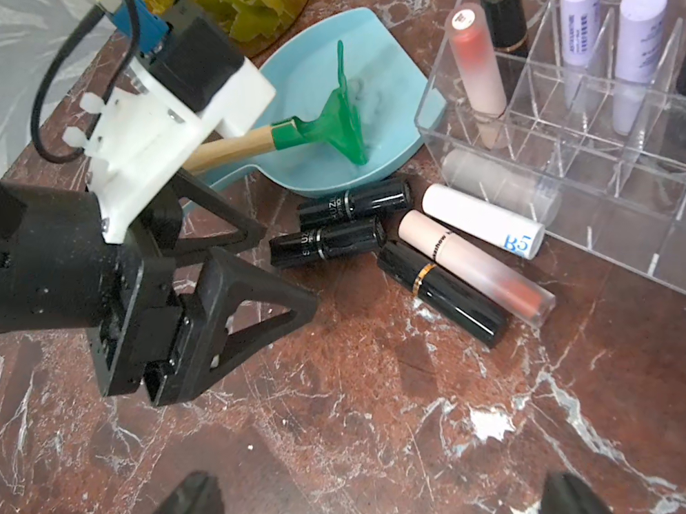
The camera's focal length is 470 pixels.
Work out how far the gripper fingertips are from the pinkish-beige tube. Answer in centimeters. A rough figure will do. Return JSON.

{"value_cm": 16}

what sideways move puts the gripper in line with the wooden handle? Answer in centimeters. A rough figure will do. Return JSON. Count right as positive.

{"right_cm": -8}

